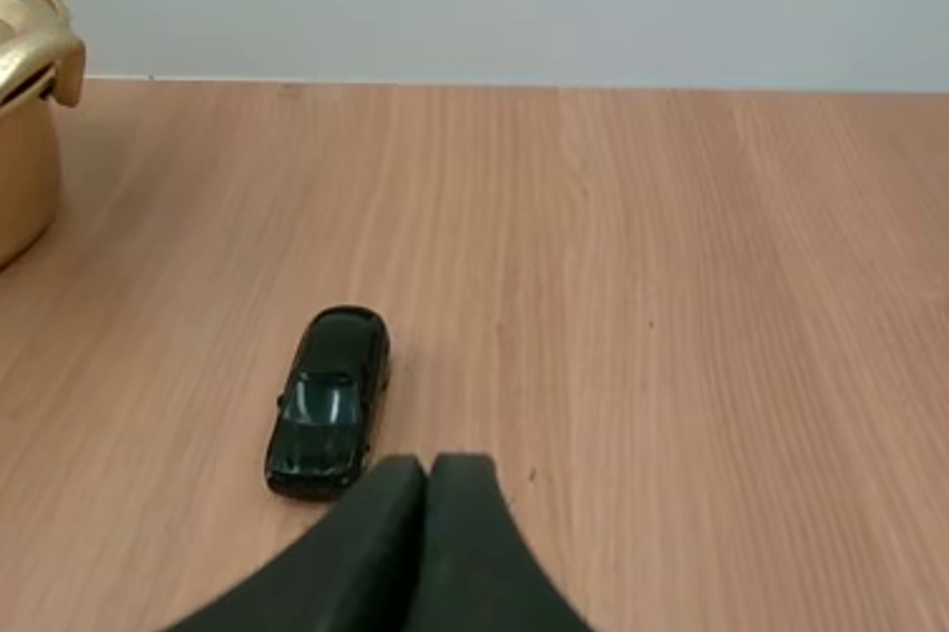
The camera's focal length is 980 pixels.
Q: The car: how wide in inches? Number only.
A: 1.1
